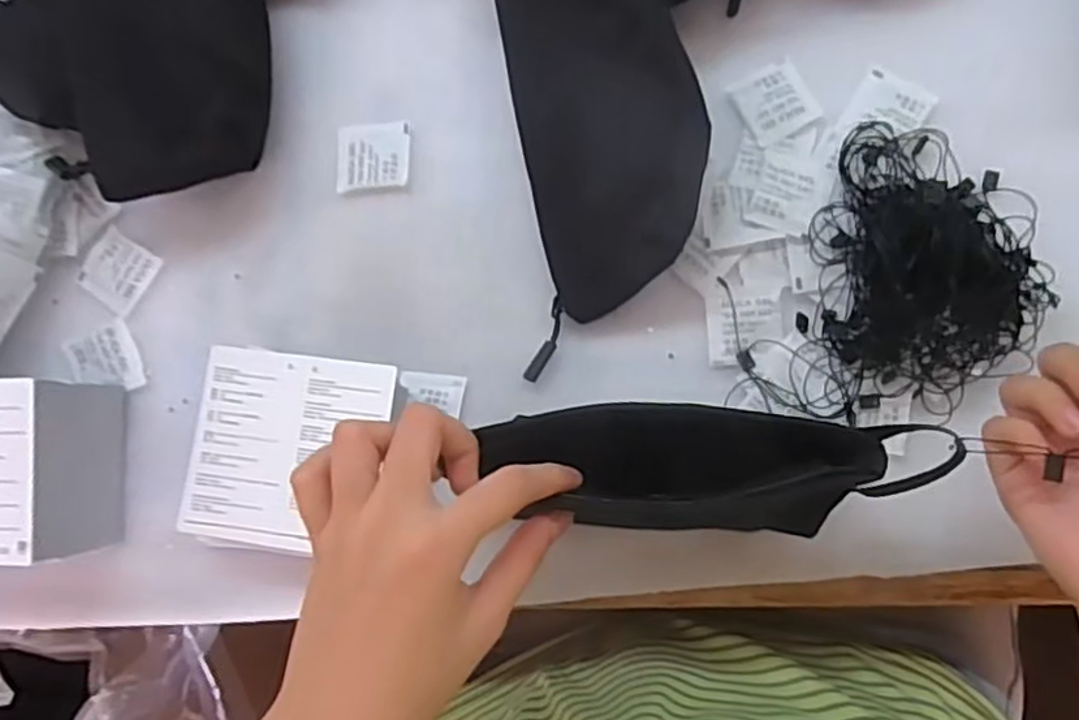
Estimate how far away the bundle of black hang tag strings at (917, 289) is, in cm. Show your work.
Edge pixels: (944, 132), (806, 415)
True span ≈ 15.5 cm
Span in the image = sqrt((944 - 806)^2 + (415 - 132)^2) = 315 px
Focal length ≈ 800 px
Depth = focal length * true span / span in the image = 800 * 15.5 / 315 = 39.4 cm
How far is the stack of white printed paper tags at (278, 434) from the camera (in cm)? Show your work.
Edge pixels: (307, 356), (270, 551)
True span ≈ 10.2 cm
Span in the image = sqrt((307 - 270)^2 + (551 - 356)^2) = 198 px
Depth = focal length * true span / span in the image = 800 * 10.2 / 198 = 41.2 cm
